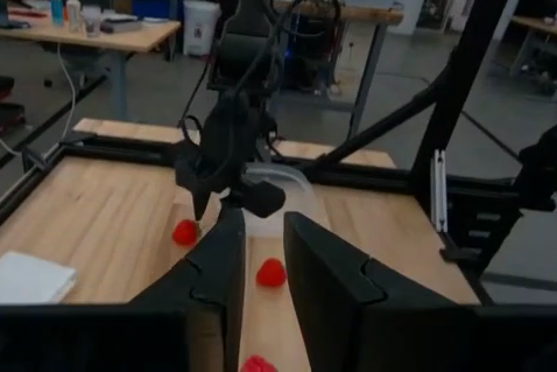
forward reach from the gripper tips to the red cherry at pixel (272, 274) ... 34.9 centimeters
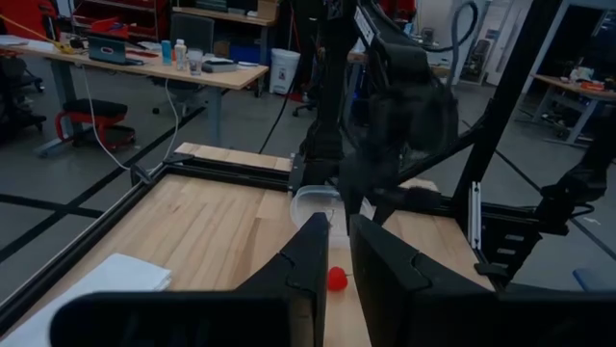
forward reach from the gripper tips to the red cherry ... 33.9 centimeters
